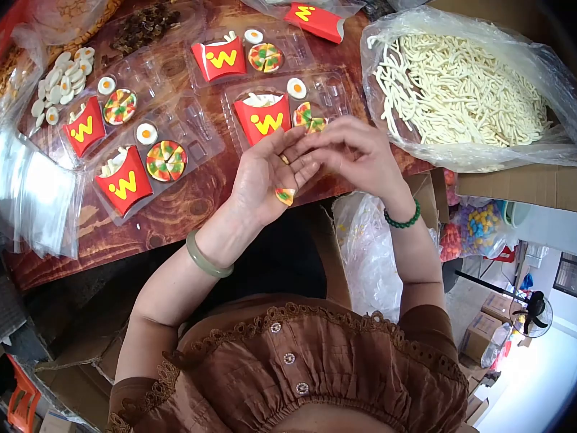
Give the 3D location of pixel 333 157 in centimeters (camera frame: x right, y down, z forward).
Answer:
(5.1, -6.6, 23.9)

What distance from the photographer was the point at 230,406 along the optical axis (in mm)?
126

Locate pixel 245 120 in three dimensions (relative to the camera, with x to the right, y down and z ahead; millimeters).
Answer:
(-58, -133, 283)

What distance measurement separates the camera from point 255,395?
143 mm

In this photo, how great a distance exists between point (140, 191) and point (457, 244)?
162.1cm

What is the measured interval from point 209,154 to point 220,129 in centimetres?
4.0

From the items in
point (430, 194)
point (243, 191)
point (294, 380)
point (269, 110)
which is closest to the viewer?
point (294, 380)

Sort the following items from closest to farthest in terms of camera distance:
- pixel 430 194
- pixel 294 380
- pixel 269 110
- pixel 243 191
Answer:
pixel 294 380 < pixel 243 191 < pixel 269 110 < pixel 430 194

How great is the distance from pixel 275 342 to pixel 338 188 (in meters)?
0.262

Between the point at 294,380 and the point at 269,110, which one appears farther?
the point at 269,110

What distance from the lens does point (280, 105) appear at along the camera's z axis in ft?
0.935

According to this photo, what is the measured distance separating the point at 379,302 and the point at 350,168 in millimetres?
538

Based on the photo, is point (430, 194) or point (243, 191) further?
point (430, 194)

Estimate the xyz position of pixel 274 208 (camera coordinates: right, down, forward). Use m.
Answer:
(-0.016, -0.009, 0.255)

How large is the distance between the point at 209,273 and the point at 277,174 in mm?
148

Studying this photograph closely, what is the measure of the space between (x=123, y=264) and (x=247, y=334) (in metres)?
0.973

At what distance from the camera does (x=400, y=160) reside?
405mm

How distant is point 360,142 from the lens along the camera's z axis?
0.750ft

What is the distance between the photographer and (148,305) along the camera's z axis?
0.739 feet

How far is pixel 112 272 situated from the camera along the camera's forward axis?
81.2 cm

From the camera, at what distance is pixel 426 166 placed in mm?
433

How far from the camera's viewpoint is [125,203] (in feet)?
0.795
